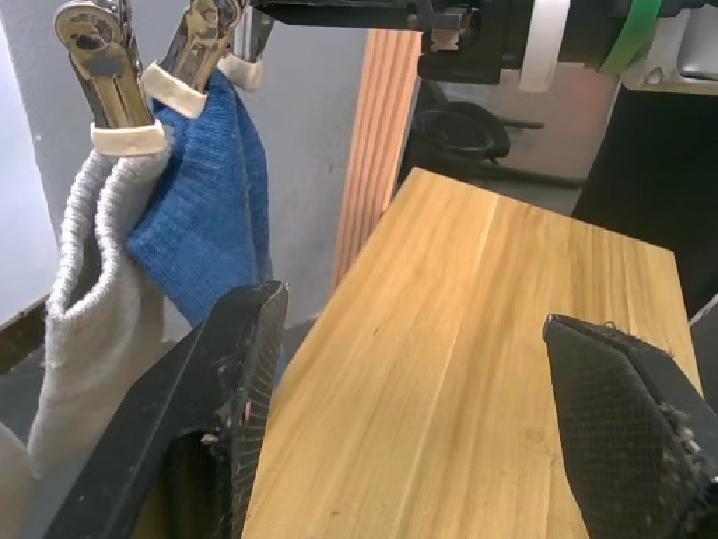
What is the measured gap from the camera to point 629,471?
2.73 inches

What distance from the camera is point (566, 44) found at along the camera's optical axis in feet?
0.58

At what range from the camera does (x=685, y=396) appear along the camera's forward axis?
67 millimetres

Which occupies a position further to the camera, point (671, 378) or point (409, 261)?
point (409, 261)

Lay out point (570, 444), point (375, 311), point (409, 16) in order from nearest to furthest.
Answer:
point (570, 444) < point (409, 16) < point (375, 311)

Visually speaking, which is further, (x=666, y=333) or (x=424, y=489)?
(x=666, y=333)

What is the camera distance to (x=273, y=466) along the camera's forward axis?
307 millimetres

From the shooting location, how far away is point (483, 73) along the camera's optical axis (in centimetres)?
18.6

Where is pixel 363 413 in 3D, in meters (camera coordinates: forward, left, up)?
(0.346, -0.003, -0.092)

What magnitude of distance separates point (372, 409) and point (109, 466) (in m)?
0.30

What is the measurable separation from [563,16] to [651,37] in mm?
30

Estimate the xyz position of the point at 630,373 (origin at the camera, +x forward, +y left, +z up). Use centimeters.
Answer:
(7.2, -3.7, -1.4)

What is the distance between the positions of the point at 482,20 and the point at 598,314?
1.161 feet

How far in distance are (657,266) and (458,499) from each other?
37.6 centimetres

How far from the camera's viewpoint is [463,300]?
1.480 feet

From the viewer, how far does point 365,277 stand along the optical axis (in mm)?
454

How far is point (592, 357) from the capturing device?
0.274 feet

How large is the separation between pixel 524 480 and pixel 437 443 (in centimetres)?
5.6

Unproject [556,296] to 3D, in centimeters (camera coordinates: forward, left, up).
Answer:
(47.4, -17.3, -2.4)

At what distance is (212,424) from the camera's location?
6.1cm

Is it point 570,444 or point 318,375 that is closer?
point 570,444

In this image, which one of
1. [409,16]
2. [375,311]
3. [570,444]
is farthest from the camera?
[375,311]
